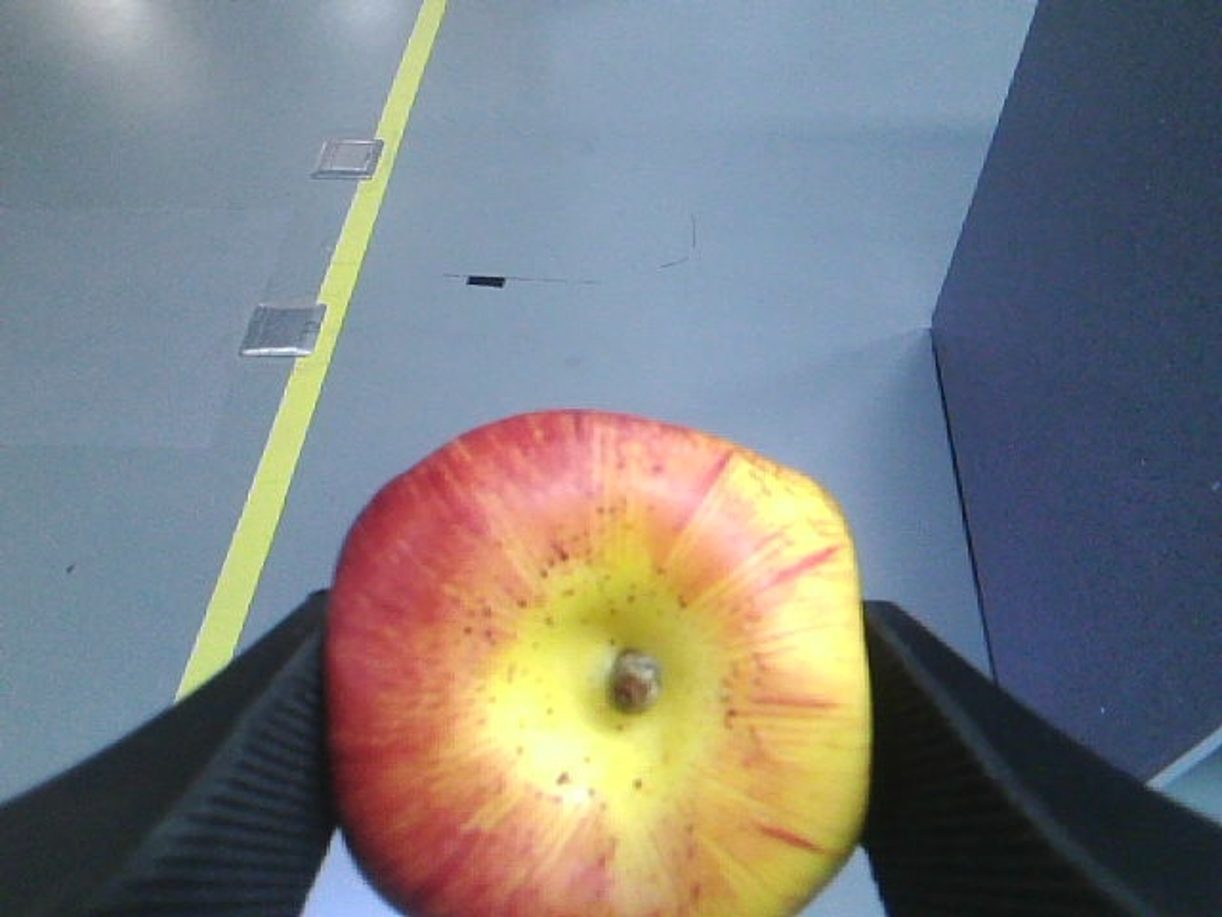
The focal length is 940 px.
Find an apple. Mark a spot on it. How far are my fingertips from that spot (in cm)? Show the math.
Where the fingertips would meet: pixel (609, 664), depth: about 12.0 cm
Apple: pixel (600, 679), depth: about 10.8 cm
Ahead = object depth - fingertip depth = 10.8 - 12.0 = -1.2 cm
Right of the fingertips: about -0.1 cm
Down from the fingertips: about -0.1 cm
Distance = sqrt(ahead^2 + right^2 + down^2) = sqrt((-1.2)^2 + (-0.1)^2 + (-0.1)^2) = 1.2 cm
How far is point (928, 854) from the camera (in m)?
0.098
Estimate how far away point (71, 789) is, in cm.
8.1
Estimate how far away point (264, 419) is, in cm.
143.1
